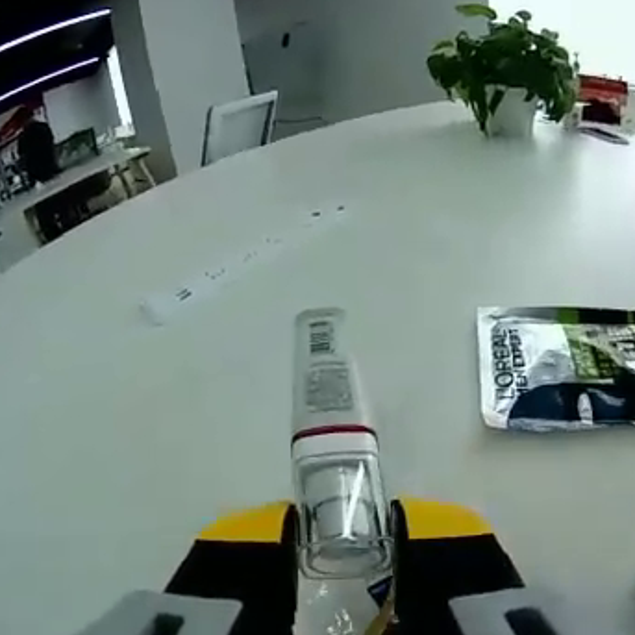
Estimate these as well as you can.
Q1. If this photo were printed on thin paper and viewed from the front, which side would the potted plant be on, left or right?
A1. right

Q2. To keep a tool well away from the potted plant, on which side of the smaller white bottle at [345, 541] should it wait, left or right in the image?
A2. left

Q3. If the potted plant is ranked as more distant from the camera than the smaller white bottle at [345, 541], is that ranking correct or wrong?
A3. correct

Q4. Making a collage where they overlap and the real depth order is kept, which of the smaller white bottle at [345, 541] or the potted plant goes behind?
A4. the potted plant

